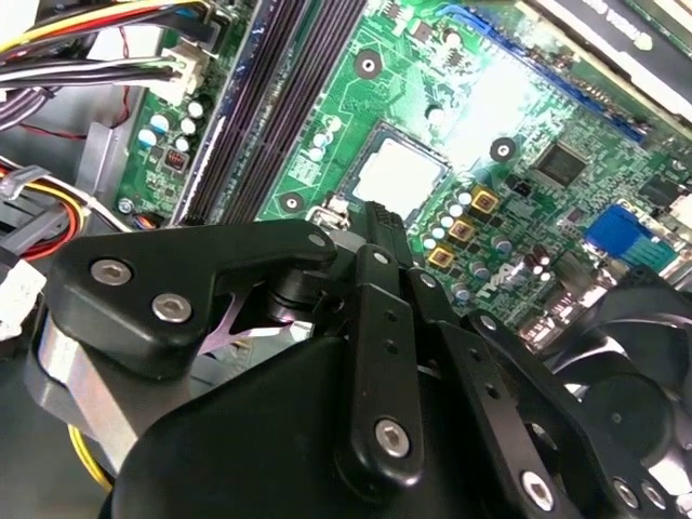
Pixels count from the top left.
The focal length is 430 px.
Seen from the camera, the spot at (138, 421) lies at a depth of 2.6 inches.
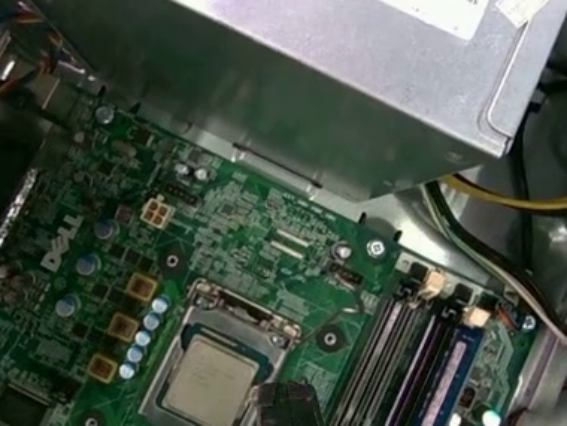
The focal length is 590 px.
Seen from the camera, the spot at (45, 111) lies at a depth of 9.0 inches.
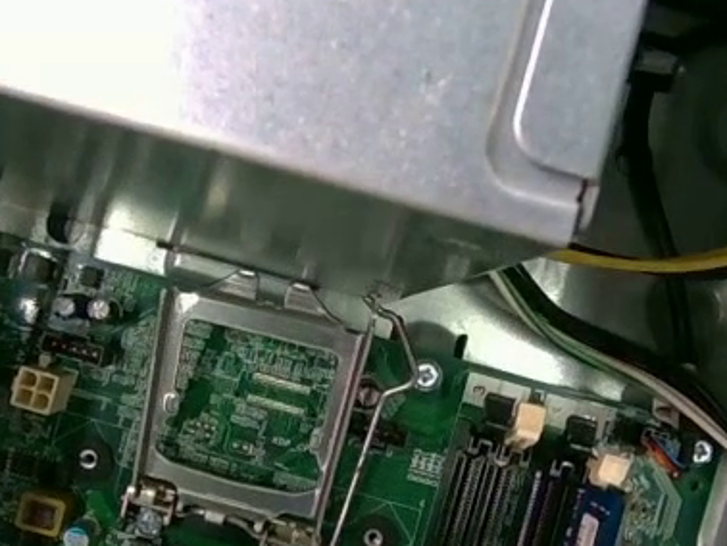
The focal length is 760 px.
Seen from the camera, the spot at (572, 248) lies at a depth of 6.5 inches.
